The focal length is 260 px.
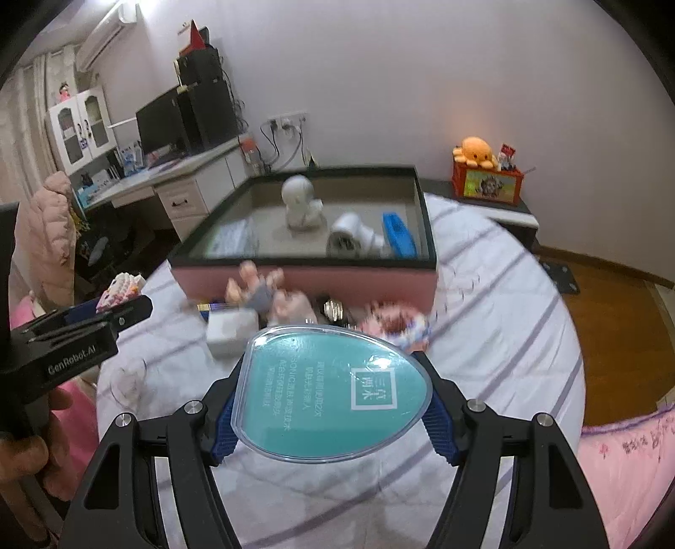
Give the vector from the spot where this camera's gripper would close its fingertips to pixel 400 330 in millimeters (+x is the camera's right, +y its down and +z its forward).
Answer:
(52, -5, 66)

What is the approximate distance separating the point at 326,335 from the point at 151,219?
2.699 meters

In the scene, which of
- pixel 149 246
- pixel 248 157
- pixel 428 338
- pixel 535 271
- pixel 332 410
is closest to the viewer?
pixel 332 410

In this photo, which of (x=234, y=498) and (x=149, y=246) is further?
(x=149, y=246)

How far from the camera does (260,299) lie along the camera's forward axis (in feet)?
0.677

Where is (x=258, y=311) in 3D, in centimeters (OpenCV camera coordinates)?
(-6.3, 1.9, 21.9)

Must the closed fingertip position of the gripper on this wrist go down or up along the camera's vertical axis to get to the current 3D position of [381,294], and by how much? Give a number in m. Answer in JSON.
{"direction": "up", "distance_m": 0.033}

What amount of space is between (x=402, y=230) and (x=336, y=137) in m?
1.151

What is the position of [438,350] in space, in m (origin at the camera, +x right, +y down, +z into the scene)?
(0.086, 0.049, 0.195)

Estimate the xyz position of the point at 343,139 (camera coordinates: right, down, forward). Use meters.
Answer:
(0.057, -0.775, 1.189)

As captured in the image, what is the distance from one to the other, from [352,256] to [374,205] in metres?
0.203

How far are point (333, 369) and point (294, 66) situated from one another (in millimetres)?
1443

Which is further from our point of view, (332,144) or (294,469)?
(332,144)

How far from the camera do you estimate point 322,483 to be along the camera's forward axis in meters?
0.134

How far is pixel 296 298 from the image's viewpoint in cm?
21.5

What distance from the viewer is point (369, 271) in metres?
0.207

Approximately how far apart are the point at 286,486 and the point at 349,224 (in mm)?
226

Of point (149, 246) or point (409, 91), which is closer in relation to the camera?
point (409, 91)

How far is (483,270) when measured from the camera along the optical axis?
0.827ft

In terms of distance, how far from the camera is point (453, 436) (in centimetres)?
6.4

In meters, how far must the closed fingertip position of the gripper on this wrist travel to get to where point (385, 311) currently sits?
0.090

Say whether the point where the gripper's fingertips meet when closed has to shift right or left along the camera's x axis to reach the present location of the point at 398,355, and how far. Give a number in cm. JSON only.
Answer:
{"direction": "right", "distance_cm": 2.3}

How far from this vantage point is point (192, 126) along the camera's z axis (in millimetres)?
956

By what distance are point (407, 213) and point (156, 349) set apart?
36.2 centimetres

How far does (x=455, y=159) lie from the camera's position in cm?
94.2

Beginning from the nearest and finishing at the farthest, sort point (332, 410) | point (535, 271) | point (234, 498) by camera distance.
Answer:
point (332, 410), point (234, 498), point (535, 271)

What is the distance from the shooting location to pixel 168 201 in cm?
105.5
